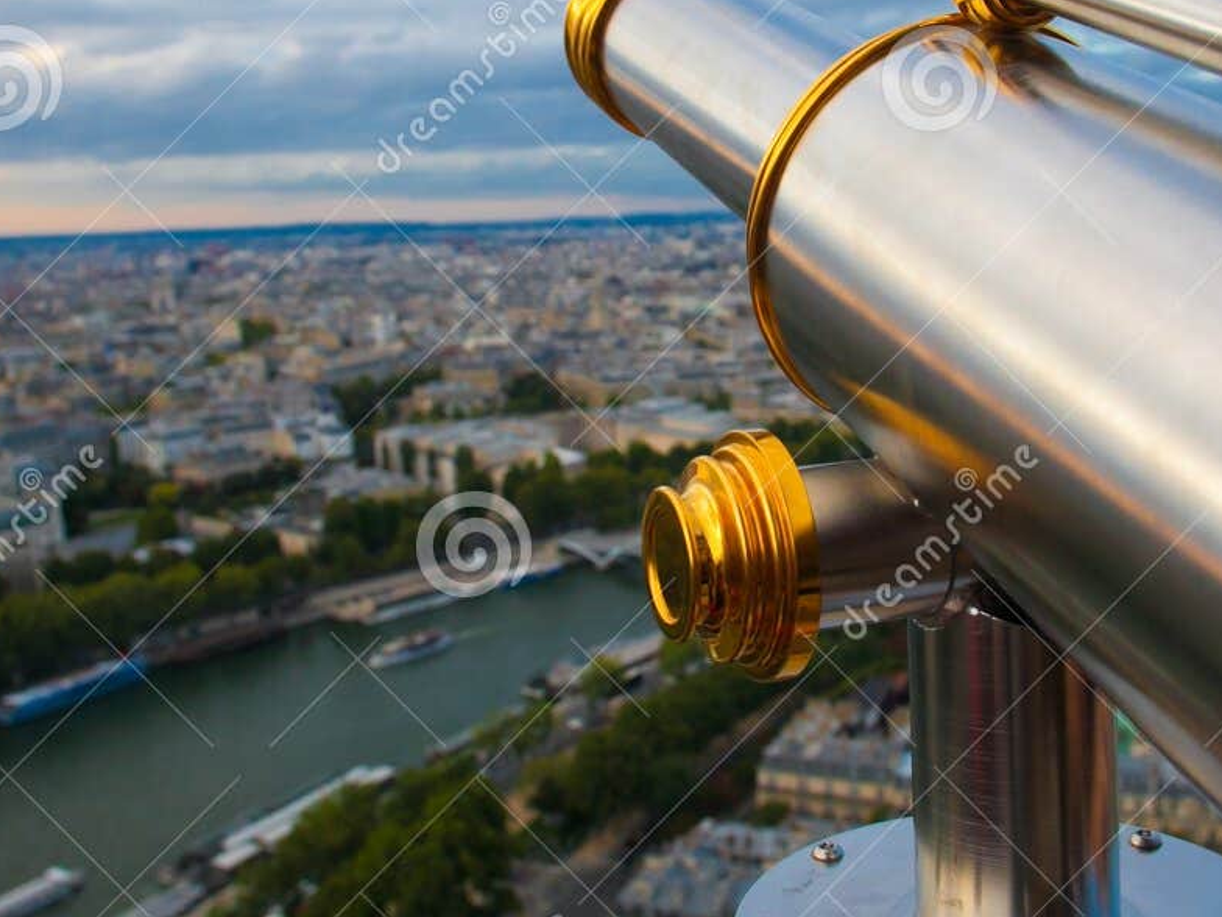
### I'd like the real length of the gold trim band at pixel column 773, row 177, please.
[a] 0.164 m
[b] 0.030 m
[c] 0.053 m
[d] 0.093 m
[a]

### will need to grip the brass fitting on telescope at pixel column 789, row 555, how wide is it
[a] 0.102 m
[b] 0.047 m
[a]

### distance the gold trim band at pixel column 773, row 177 and the brass fitting on telescope at pixel column 789, row 555
[a] 0.350 m
[b] 0.107 m
[c] 0.059 m
[d] 0.194 m
[d]

